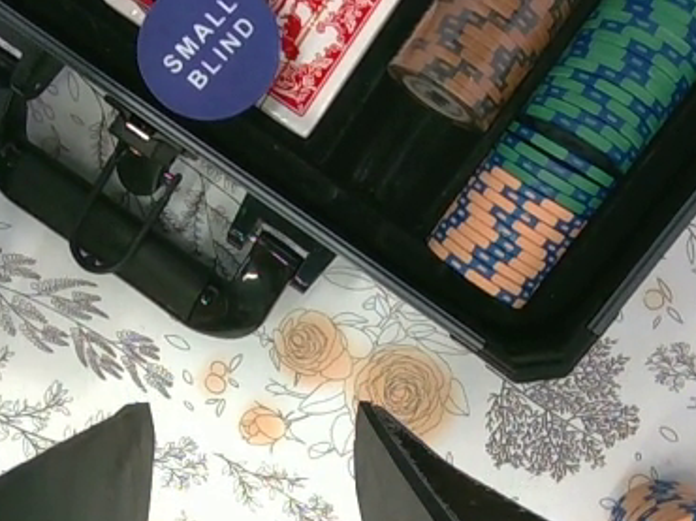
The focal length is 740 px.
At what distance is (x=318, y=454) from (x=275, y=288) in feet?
0.26

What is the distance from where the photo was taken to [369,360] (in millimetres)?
294

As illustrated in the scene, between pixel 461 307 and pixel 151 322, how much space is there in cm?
12.8

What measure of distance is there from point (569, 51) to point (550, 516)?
0.568 feet

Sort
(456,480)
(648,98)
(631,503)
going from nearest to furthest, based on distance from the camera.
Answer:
(456,480) → (648,98) → (631,503)

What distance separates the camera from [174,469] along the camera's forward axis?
299mm

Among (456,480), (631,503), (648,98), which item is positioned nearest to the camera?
(456,480)

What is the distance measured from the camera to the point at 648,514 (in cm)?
27.0

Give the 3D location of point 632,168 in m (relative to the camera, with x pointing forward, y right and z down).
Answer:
(0.250, 0.090, -0.029)

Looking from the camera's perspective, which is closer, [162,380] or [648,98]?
[648,98]

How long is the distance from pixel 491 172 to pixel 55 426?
0.671ft

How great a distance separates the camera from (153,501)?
0.30 m

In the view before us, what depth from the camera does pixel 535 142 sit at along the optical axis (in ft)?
0.81

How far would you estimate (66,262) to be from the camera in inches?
11.71

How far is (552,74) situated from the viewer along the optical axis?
25.4 centimetres

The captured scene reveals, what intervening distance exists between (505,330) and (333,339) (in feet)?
0.24

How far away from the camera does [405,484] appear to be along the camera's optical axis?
0.10 m

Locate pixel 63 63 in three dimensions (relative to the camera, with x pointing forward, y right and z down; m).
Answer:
(0.242, -0.095, -0.065)

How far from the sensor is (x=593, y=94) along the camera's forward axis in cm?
24.1

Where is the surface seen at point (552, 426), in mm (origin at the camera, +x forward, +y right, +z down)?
(292, 79, 65)

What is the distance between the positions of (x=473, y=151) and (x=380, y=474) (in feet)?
0.56

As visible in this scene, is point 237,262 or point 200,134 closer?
point 200,134

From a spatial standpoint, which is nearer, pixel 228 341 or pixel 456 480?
pixel 456 480
